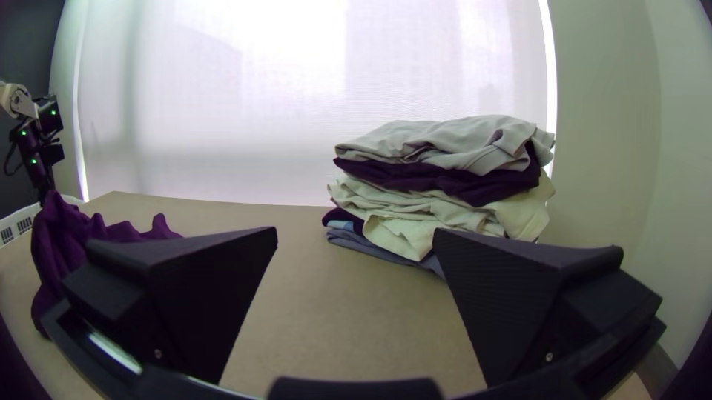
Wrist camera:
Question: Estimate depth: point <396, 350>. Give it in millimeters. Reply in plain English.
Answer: Approximately 193 mm.

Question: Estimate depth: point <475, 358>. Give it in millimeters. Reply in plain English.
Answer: Approximately 168 mm.

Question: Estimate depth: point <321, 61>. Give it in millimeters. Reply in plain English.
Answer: Approximately 570 mm.

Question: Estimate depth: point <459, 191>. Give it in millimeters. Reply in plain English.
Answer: Approximately 278 mm.

